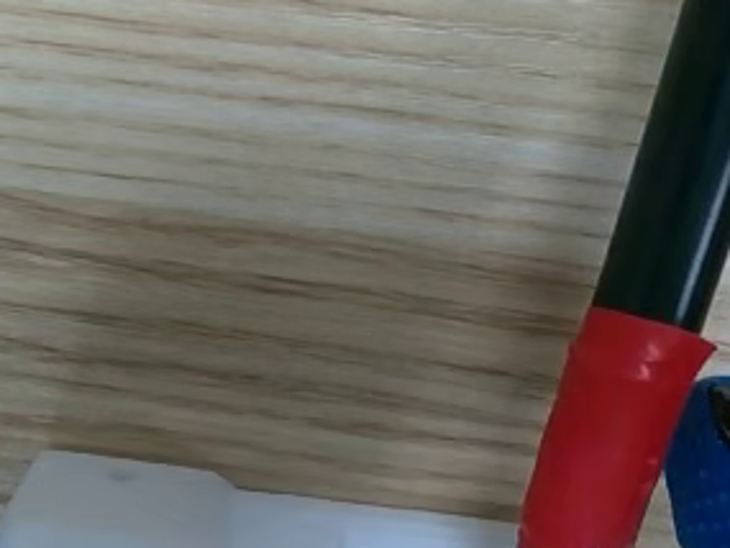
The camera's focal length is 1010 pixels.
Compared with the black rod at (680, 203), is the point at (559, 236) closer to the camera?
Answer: no
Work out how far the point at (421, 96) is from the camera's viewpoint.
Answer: 12.7 cm
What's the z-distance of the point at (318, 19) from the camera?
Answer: 12.4 cm
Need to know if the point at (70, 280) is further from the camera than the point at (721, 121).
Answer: yes
